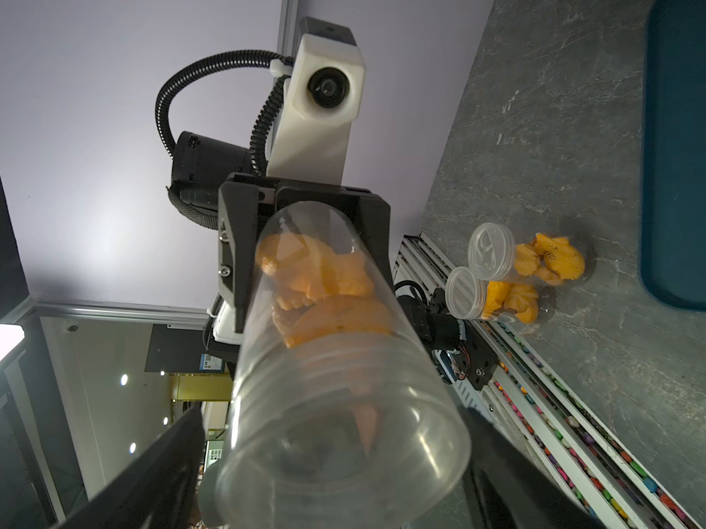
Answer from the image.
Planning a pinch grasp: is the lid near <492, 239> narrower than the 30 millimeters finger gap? No
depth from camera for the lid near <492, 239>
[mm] 344
